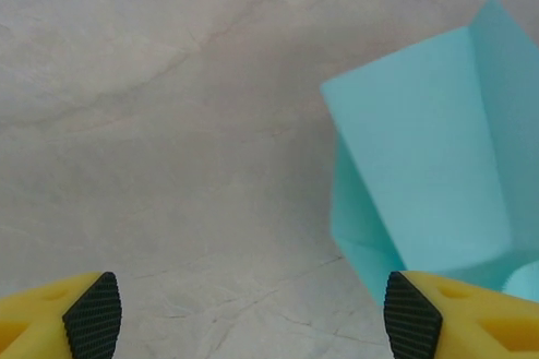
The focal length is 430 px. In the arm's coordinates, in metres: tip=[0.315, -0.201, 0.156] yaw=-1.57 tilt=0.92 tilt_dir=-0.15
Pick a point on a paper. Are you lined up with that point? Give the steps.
Paper: pixel (445, 164)
Going straight down, the gripper lands at: (197, 319)
Error right in the image ≈ 0.096 m
Error up in the image ≈ 0.058 m
Image right, in the arm's axes = (cos(yaw), sin(yaw)) = (cos(-1.57), sin(-1.57)) = (0.001, -1.000)
Image up, in the arm's axes = (-sin(yaw), cos(yaw)) = (1.000, 0.001)
Move = error right × image right + error up × image up = 0.096 × (0.001, -1.000) + 0.058 × (1.000, 0.001) = (0.058, -0.096) m
Goal = tip + move = (0.315, -0.201) + (0.058, -0.096) = (0.373, -0.297) m
Distance to move = √(0.058² + (-0.096)²) = 0.112 m
Lined up (within 0.02 m)? 0.112 ≥ 0.02, so no
